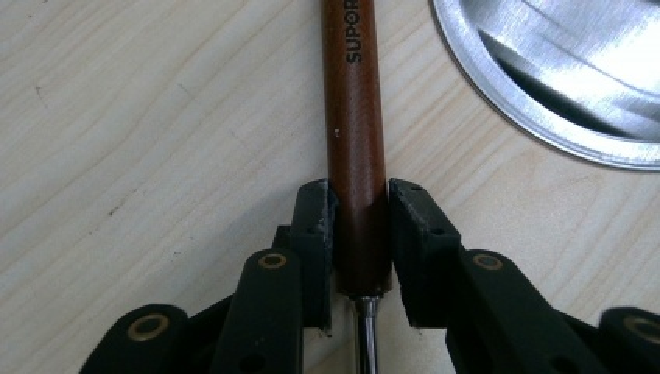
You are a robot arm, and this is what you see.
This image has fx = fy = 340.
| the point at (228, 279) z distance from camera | 0.110 m |
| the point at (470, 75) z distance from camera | 0.117 m |
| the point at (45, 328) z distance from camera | 0.108 m |
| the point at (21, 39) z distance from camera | 0.121 m |
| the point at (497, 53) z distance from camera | 0.117 m |
